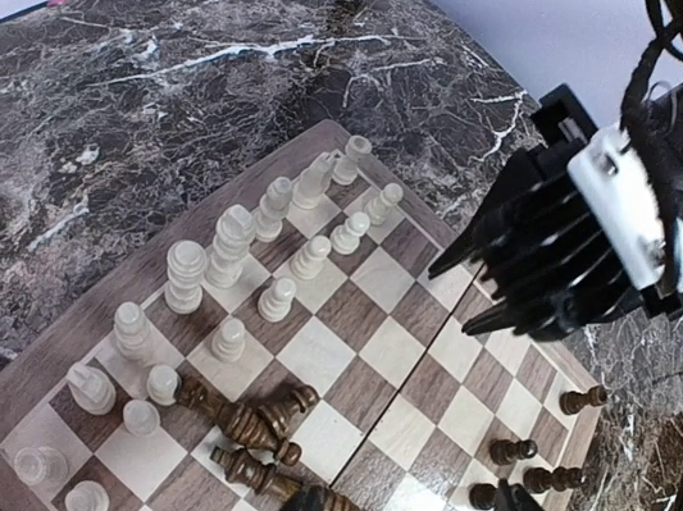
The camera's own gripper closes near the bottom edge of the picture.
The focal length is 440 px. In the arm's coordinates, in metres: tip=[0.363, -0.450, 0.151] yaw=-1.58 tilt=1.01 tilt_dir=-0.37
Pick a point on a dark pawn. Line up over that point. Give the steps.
Dark pawn: pixel (505, 451)
Where the gripper would land: (278, 495)
Gap right in the image: about 0.118 m
Gap up in the image: about 0.024 m
Image right, in the arm's axes = (cos(yaw), sin(yaw)) = (cos(-1.58), sin(-1.58)) = (-0.009, -1.000)
Image up, in the arm's axes = (-sin(yaw), cos(yaw)) = (1.000, -0.009)
Move = gap right * image right + gap up * image up = 0.118 * (-0.009, -1.000) + 0.024 * (1.000, -0.009) = (0.023, -0.118) m
Target = tip + move = (0.363, -0.450) + (0.023, -0.118) = (0.386, -0.568) m
Distance to move = sqrt(0.023^2 + (-0.118)^2) = 0.120 m
Already lined up (within 0.02 m)? 0.120 >= 0.02, so no
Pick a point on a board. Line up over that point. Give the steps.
Board: pixel (417, 393)
Where the gripper would land: (278, 495)
Gap right in the image: about 0.065 m
Gap up in the image: about 0.056 m
Image right, in the arm's axes = (cos(yaw), sin(yaw)) = (cos(-1.58), sin(-1.58)) = (-0.009, -1.000)
Image up, in the arm's axes = (-sin(yaw), cos(yaw)) = (1.000, -0.009)
Move = gap right * image right + gap up * image up = 0.065 * (-0.009, -1.000) + 0.056 * (1.000, -0.009) = (0.055, -0.066) m
Target = tip + move = (0.363, -0.450) + (0.055, -0.066) = (0.418, -0.516) m
Distance to move = sqrt(0.055^2 + (-0.066)^2) = 0.086 m
Already lined up (within 0.02 m)? 0.086 >= 0.02, so no
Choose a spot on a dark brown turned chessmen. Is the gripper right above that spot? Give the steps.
Dark brown turned chessmen: pixel (573, 401)
Where the gripper would land: (278, 495)
Gap right in the image: about 0.181 m
Gap up in the image: about 0.056 m
Image right, in the arm's axes = (cos(yaw), sin(yaw)) = (cos(-1.58), sin(-1.58)) = (-0.009, -1.000)
Image up, in the arm's axes = (-sin(yaw), cos(yaw)) = (1.000, -0.009)
Move = gap right * image right + gap up * image up = 0.181 * (-0.009, -1.000) + 0.056 * (1.000, -0.009) = (0.054, -0.182) m
Target = tip + move = (0.363, -0.450) + (0.054, -0.182) = (0.417, -0.632) m
Distance to move = sqrt(0.054^2 + (-0.182)^2) = 0.190 m
Lined up (within 0.02 m)? 0.190 >= 0.02, so no
